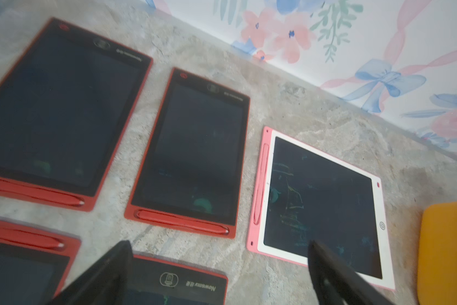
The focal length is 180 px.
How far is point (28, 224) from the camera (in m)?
0.185
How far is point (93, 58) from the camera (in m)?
0.258
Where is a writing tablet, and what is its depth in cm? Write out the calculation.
Pixel: (186, 189)
Edges: (178, 229), (224, 86)
Size in the image = √((224 − 178)² + (229 − 86)²) = 150 px
Physical size ≈ 22.1 cm
Distance = focal length × physical size / size in the image = 180 × 22.1 / 150 = 26.5 cm
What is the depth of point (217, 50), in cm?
35.0
